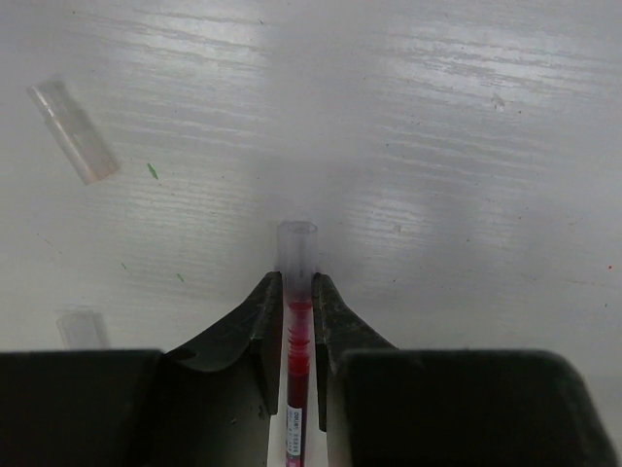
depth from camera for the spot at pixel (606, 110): 12.6 cm
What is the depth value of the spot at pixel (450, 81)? 12.2 cm
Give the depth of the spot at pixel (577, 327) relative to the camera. 16.4 cm
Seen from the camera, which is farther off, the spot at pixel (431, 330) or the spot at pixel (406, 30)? the spot at pixel (431, 330)
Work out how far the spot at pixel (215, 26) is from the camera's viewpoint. 11.5 cm
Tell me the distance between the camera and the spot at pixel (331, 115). 12.6 cm
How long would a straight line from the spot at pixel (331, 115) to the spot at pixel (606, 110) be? 9.2 cm
